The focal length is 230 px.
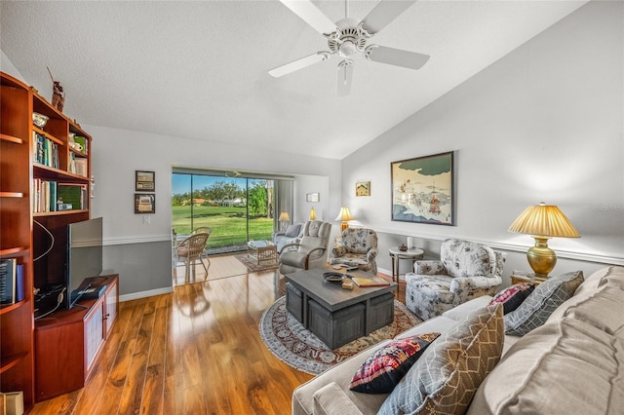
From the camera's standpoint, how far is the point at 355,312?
2170 millimetres

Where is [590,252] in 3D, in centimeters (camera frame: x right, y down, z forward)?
(276, 45, 229)

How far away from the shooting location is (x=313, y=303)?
229 cm

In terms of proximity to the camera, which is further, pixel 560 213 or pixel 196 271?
pixel 196 271

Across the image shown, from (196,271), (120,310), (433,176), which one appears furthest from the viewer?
(196,271)

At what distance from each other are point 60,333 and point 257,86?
2762mm

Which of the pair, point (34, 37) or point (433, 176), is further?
point (433, 176)

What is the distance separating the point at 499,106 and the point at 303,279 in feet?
10.4

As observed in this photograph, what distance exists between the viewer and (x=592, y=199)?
2.28 m

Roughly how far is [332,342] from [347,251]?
2071 mm

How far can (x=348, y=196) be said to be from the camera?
5070 mm

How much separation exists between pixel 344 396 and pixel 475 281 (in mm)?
2076

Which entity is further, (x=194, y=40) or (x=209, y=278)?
(x=209, y=278)

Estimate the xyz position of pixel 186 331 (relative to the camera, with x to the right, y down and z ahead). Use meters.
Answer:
(-1.29, 1.28, 2.38)

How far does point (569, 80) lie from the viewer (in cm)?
238

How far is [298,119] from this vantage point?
3.46m

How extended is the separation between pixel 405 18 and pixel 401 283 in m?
3.45

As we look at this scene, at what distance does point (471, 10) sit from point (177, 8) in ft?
8.29

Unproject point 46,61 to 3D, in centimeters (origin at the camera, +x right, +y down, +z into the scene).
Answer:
(-230, -126, 200)

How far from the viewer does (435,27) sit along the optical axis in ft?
7.34

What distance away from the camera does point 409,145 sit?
382 centimetres

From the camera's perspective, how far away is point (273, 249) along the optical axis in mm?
4812

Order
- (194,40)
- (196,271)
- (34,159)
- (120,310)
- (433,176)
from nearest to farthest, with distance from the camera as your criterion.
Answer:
(34,159)
(194,40)
(120,310)
(433,176)
(196,271)
